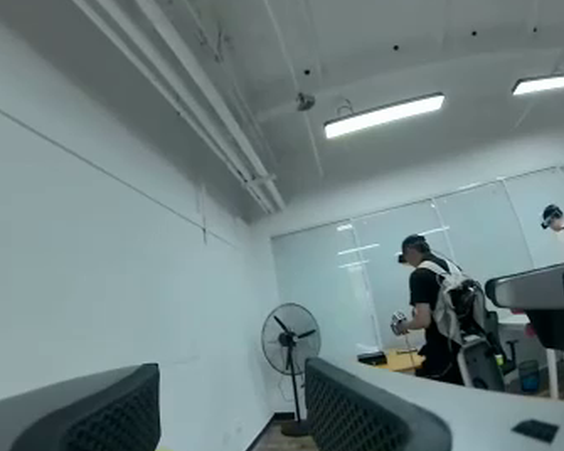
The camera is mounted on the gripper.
Query: The point at [202, 66] is less than 80 cm from camera, true?
1: Yes 2: No
Result: 2
Query: Find the distance between the point at [426, 199] and the camera.
1: 76 cm 2: 153 cm 3: 306 cm
Result: 3
Query: Work out how far the point at [308, 322] is from the camera's viewpoint.
1: 1177 cm 2: 129 cm 3: 563 cm 4: 269 cm
Result: 4
